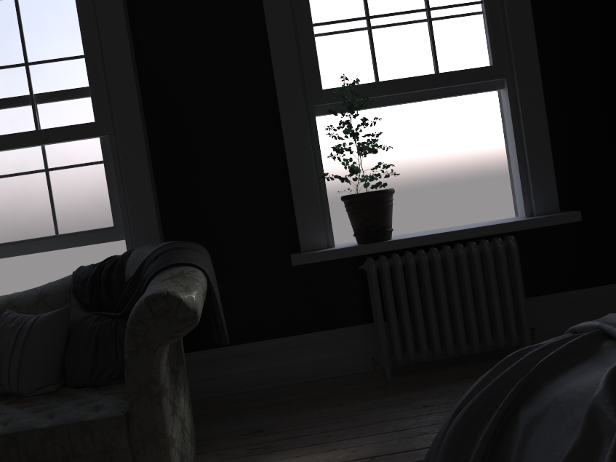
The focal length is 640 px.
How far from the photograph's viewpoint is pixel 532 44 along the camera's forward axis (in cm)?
445

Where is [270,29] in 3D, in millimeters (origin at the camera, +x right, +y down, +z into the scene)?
(-252, -1371, 4382)

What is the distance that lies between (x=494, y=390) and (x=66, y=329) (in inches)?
96.0

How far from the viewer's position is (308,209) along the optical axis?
443 cm

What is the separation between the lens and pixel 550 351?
202cm

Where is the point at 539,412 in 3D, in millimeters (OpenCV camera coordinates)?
(634, 497, 1760)

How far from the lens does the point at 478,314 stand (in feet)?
14.3

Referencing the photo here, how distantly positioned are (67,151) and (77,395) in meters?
1.88

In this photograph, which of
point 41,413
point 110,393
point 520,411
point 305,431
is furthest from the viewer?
point 305,431

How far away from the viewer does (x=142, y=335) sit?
2881 mm

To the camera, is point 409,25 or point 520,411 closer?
point 520,411

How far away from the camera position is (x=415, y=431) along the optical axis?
330 centimetres

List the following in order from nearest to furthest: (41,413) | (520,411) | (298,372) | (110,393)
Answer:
(520,411) → (41,413) → (110,393) → (298,372)

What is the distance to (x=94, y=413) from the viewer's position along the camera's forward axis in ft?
9.73

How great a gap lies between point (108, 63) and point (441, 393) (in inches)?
119

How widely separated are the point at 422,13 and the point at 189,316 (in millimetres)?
2805

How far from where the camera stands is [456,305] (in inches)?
167

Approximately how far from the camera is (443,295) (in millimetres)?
4230

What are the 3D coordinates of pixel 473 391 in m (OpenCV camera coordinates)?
(0.54, 0.53, 2.12)

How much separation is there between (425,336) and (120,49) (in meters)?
2.80

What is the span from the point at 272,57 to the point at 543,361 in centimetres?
308

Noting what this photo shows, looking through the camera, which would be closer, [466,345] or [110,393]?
[110,393]

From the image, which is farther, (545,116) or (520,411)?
(545,116)
